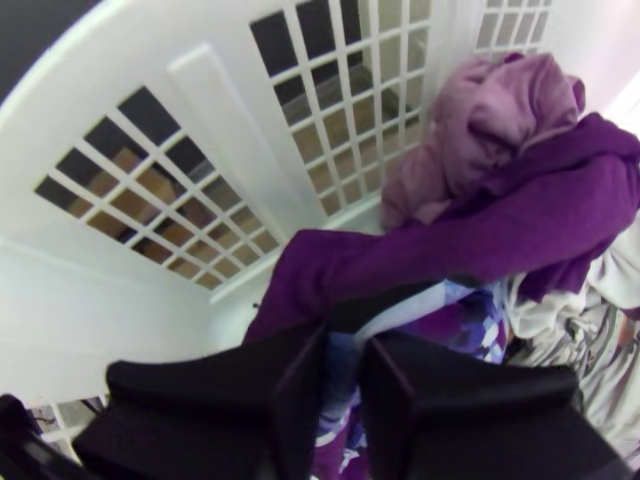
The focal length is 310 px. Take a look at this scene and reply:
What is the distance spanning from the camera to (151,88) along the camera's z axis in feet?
0.333

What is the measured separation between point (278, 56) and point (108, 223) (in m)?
0.128

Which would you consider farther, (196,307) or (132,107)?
(196,307)

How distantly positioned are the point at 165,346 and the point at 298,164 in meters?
0.178

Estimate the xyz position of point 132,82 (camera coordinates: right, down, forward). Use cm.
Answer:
(-7.6, -6.3, 9.4)

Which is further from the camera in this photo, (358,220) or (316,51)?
(358,220)

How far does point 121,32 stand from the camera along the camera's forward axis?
2.90 inches

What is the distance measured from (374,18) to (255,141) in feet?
0.300

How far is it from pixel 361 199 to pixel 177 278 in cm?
17.1

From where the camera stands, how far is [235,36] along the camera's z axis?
0.333 ft

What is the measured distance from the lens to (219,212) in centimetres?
19.8

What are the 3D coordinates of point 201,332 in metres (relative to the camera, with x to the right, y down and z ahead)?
(-0.110, 0.083, 0.258)

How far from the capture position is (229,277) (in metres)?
0.269

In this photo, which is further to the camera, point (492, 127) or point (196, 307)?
point (196, 307)

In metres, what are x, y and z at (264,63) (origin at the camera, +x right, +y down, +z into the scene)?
(-0.026, -0.079, 0.120)

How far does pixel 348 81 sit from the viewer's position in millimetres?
153

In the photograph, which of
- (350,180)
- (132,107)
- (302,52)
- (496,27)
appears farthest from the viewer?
(350,180)

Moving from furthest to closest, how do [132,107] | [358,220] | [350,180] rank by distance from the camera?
[358,220] → [350,180] → [132,107]

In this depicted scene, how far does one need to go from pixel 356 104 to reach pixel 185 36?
11.0cm

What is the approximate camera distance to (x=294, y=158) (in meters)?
0.188

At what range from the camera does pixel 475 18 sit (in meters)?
0.138

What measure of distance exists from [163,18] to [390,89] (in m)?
0.139

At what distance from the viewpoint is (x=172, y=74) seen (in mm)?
102
